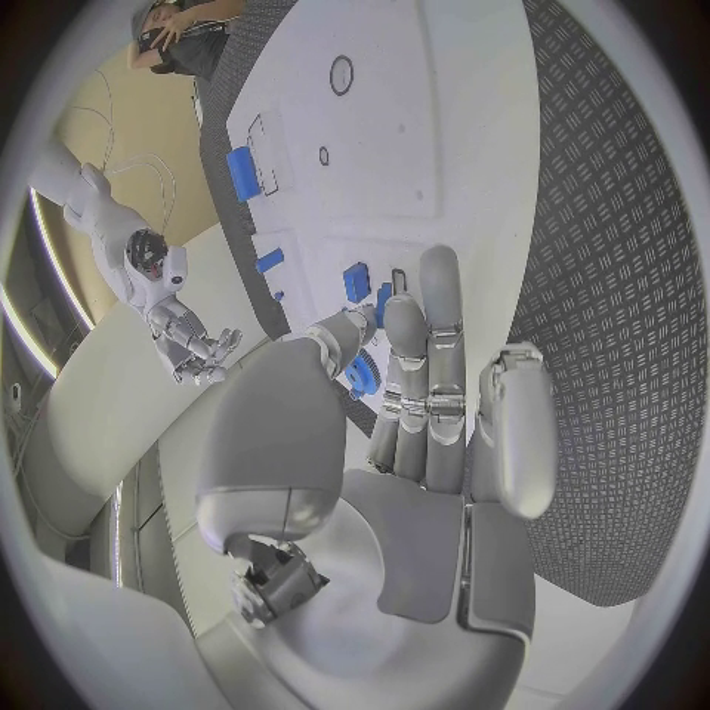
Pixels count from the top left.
In this photo, of pixel (389, 256) and pixel (372, 295), the more distant one is pixel (372, 295).
In this image, the depth of pixel (339, 247) is roughly 16.8 cm.
Along the camera's viewing axis, pixel (377, 163) is 9.8 cm out.
Between pixel (509, 247) and pixel (397, 193), the lens is nearest to pixel (509, 247).
